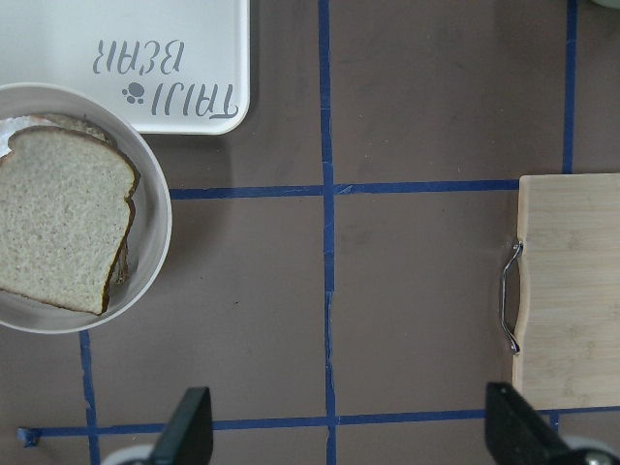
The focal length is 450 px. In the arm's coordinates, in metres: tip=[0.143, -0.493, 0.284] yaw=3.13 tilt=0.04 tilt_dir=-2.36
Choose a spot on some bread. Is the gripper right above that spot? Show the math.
Bread: pixel (68, 184)
Where the gripper would land: (316, 273)
Gap right in the image: about -0.189 m
Gap up in the image: about 0.085 m
Image right, in the arm's axes = (cos(yaw), sin(yaw)) = (cos(3.13), sin(3.13)) = (-1.000, 0.012)
Image up, in the arm's axes = (-sin(yaw), cos(yaw)) = (-0.012, -1.000)
Move = gap right * image right + gap up * image up = -0.189 * (-1.000, 0.012) + 0.085 * (-0.012, -1.000) = (0.188, -0.087) m
Target = tip + move = (0.143, -0.493) + (0.188, -0.087) = (0.331, -0.580) m
Distance to move = sqrt(0.188^2 + (-0.087)^2) = 0.207 m
Lined up (within 0.02 m)? 0.207 >= 0.02, so no
